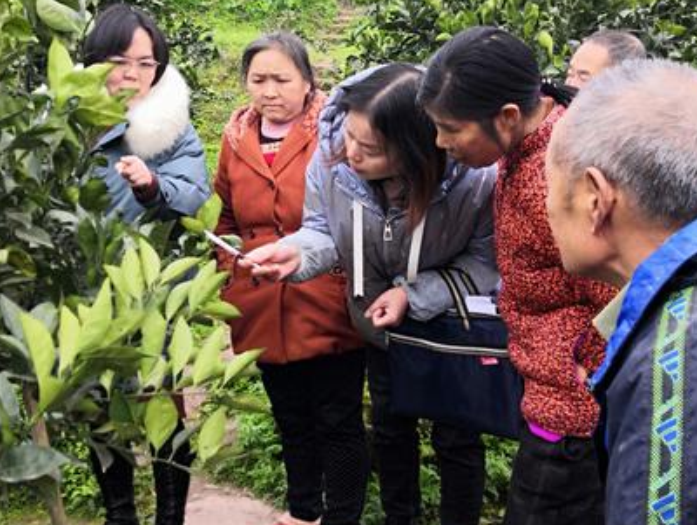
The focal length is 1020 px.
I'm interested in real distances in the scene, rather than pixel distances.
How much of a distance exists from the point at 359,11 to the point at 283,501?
15.7 m

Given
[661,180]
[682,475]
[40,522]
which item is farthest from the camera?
[40,522]

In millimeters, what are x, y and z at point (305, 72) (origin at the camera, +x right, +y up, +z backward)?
(-139, 617, -3315)

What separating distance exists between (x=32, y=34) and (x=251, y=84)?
1.50 m

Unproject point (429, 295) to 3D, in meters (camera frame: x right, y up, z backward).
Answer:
(0.23, -0.09, -2.87)

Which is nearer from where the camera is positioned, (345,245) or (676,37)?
(345,245)

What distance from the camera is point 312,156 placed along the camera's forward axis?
322 centimetres

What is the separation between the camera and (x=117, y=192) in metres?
3.10

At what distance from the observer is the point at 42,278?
202cm

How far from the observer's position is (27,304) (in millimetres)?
2041

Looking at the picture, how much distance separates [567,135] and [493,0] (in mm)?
2678

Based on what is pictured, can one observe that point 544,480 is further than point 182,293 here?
Yes

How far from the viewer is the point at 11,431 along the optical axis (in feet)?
4.61

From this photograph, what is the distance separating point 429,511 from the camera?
3.75m

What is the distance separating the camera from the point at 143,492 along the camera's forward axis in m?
4.05

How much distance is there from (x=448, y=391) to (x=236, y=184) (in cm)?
102

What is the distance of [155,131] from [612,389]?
2024 mm

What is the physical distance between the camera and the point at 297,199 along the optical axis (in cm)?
329

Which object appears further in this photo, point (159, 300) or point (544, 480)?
point (544, 480)

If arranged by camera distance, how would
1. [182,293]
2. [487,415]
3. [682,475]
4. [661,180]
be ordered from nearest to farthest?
[682,475] → [661,180] → [182,293] → [487,415]

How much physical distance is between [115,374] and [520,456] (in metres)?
1.14

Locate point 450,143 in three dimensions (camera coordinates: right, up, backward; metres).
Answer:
(0.24, 0.28, -2.44)

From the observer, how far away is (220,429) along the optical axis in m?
1.78
